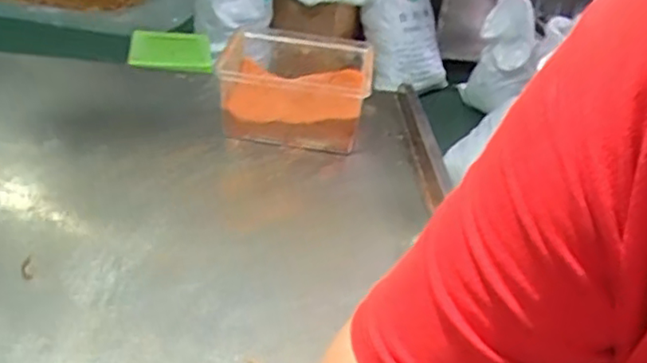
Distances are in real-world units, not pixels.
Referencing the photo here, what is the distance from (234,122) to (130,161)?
21.0 cm

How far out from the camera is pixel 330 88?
1.194 m

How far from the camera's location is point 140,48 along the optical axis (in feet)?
6.648

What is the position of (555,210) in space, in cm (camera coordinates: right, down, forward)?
(8.5, 1.1, 23.1)

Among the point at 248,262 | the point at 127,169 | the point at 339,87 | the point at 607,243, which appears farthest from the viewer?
the point at 339,87

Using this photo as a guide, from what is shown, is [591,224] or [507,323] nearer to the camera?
[591,224]

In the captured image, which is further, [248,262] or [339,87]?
[339,87]

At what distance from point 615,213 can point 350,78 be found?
112.0cm

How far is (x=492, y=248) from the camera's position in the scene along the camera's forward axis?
25.8 centimetres

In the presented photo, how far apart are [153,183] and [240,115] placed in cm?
21.4

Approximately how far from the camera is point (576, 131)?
226mm

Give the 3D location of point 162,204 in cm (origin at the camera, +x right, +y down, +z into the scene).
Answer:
(-28.7, 4.0, 111.7)

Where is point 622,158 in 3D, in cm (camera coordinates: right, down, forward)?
(10.1, -0.8, 21.3)

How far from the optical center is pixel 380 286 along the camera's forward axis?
334 millimetres

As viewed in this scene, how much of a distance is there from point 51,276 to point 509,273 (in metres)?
0.762

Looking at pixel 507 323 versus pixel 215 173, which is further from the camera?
pixel 215 173

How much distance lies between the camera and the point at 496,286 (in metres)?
0.257

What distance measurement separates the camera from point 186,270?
89.2 cm

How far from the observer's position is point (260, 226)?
0.998 meters

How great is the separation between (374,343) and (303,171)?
87.4 centimetres

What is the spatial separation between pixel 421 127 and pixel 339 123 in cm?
17.9

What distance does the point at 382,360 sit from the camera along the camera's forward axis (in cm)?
30.4

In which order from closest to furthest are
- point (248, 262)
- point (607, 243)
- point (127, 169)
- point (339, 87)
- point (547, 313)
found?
point (607, 243), point (547, 313), point (248, 262), point (127, 169), point (339, 87)
